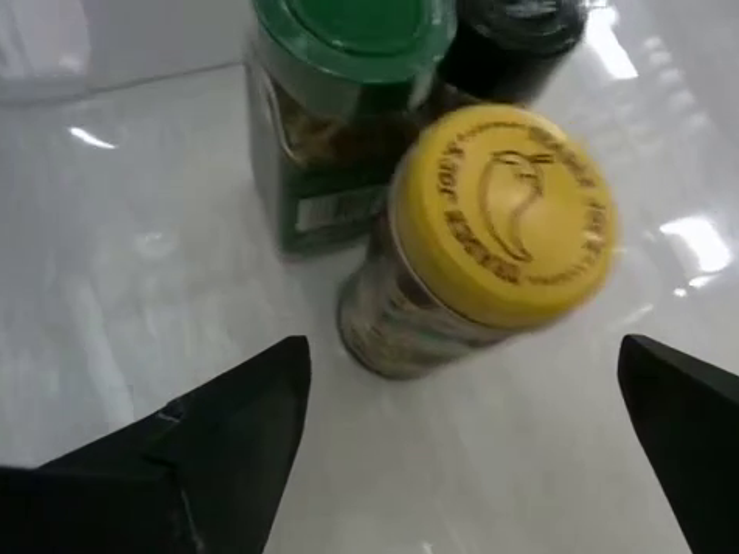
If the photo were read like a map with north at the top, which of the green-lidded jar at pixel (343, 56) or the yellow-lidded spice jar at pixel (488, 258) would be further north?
the green-lidded jar

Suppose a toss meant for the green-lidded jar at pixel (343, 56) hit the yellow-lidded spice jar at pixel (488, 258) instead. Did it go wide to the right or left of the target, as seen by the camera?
right

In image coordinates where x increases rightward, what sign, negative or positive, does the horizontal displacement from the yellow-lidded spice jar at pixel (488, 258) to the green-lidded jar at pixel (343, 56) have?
negative

